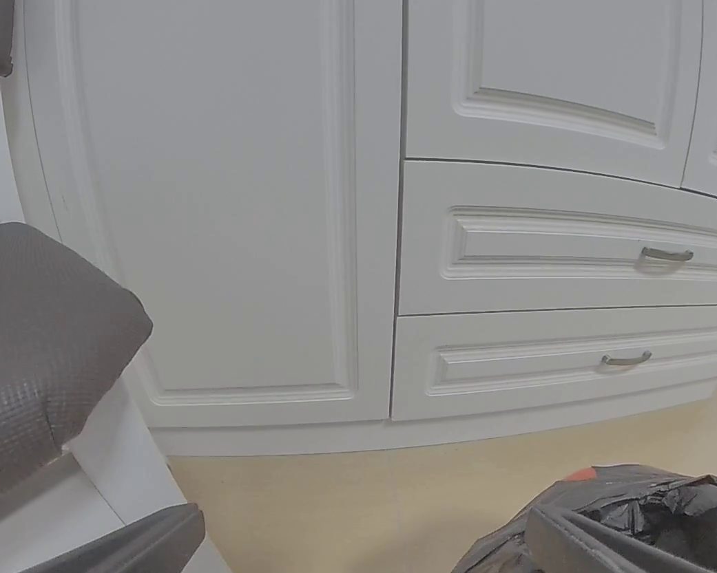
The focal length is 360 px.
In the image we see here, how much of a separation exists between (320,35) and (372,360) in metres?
0.37

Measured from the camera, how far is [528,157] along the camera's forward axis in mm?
365

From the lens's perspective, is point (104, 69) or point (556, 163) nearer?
point (104, 69)

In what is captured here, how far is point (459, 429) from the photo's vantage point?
536 mm

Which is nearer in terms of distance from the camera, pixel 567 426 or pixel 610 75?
pixel 610 75

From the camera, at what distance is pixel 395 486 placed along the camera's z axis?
0.48 meters

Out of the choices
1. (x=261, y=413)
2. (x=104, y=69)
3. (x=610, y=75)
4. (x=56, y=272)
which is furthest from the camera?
(x=261, y=413)

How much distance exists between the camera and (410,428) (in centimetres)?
52.7

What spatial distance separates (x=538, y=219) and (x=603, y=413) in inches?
17.14

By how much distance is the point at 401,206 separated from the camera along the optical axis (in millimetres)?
381

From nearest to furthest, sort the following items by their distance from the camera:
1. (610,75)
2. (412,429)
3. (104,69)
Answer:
1. (104,69)
2. (610,75)
3. (412,429)

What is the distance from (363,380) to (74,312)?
41.7 cm

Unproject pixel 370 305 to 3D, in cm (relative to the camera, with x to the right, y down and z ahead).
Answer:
(1.4, 2.3, 42.6)

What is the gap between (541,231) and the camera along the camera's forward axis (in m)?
0.40

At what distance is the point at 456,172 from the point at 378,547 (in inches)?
18.61

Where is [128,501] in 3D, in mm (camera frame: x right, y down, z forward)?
(-82, 72, 97)

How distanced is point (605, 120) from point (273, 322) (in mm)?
462

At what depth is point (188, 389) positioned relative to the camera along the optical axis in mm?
461

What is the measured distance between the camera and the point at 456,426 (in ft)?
1.75

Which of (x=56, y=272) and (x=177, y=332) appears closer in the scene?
(x=56, y=272)

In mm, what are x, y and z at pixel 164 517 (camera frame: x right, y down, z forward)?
(-50, 57, 72)

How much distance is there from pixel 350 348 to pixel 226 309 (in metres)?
0.16

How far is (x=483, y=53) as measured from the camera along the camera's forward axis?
0.32 m
